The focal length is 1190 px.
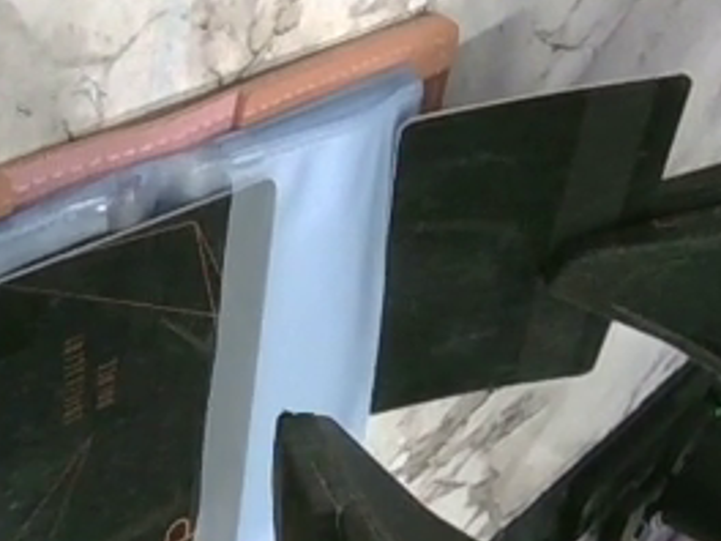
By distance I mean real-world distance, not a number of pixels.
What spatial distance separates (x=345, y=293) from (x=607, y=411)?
0.255 meters

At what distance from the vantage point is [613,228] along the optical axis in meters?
0.243

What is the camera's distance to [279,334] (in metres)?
0.208

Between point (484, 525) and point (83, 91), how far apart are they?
277mm

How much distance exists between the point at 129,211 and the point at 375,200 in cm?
6.4

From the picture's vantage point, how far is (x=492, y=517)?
40.0cm

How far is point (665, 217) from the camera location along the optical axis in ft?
0.793

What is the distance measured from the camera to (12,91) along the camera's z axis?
0.141m

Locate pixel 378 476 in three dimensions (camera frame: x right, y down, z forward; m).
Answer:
(0.001, 0.021, 0.121)

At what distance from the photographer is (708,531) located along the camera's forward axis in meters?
0.521

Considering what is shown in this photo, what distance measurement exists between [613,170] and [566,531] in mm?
271

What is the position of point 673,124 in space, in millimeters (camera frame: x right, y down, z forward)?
(55, -26, 225)

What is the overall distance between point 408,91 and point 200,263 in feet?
0.180

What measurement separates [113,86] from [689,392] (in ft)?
1.322

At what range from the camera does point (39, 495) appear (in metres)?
0.168

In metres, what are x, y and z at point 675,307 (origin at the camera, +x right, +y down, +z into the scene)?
(0.062, 0.008, 0.250)

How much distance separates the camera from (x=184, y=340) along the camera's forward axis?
18.2 cm

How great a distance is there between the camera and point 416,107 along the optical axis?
0.710ft
